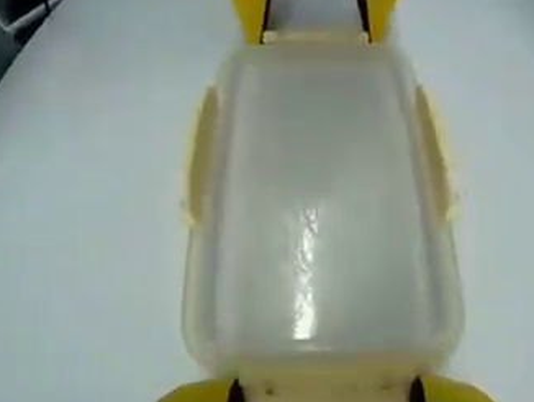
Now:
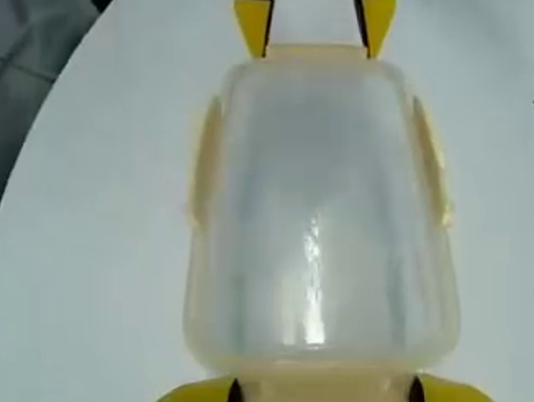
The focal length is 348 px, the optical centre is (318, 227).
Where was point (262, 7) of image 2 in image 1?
moved
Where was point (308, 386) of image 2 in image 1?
moved
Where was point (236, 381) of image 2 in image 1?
on the gripper
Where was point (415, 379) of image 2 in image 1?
on the gripper
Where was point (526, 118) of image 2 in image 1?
out of view
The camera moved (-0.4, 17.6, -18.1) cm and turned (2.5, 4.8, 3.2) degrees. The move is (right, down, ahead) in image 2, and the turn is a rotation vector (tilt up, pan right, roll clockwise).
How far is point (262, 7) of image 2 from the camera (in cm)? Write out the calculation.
In image 1: it moved, so can't triangulate
Depth by eye ≈ 16.4 cm
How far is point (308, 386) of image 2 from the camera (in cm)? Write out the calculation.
In image 1: it moved, so can't triangulate
Depth by eye ≈ 11.2 cm
